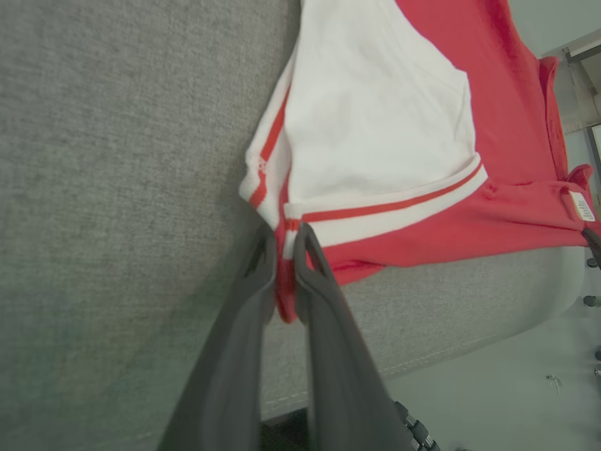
Query: depth of the spot at (104, 289)
Give it in cm.
Result: 8.4
Query: What's the range from the camera to the spot at (298, 104) (cm)?
Result: 12.1
Query: Identify the one closer to the camera: the spot at (46, 251) or the spot at (242, 139).
Result: spot at (46, 251)
Query: What distance is the spot at (56, 416) from the camera at (cm)?
Result: 7.8
Query: Report the depth value at the spot at (4, 289). Give it in cm.
Result: 6.9
